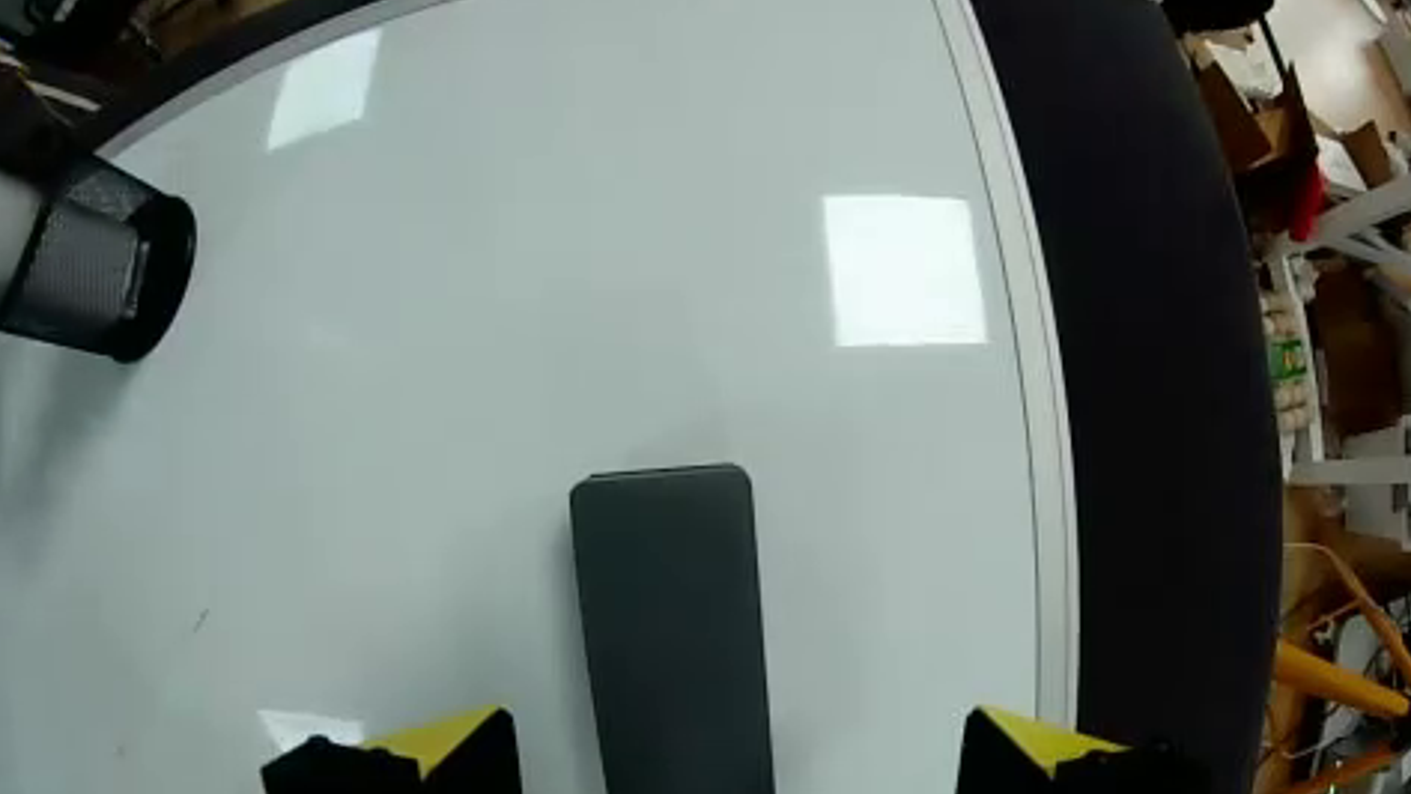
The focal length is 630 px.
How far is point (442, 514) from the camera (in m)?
0.20
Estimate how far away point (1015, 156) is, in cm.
19.8
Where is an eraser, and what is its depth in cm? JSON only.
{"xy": [675, 661], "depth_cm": 15.9}
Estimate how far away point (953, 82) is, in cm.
19.8
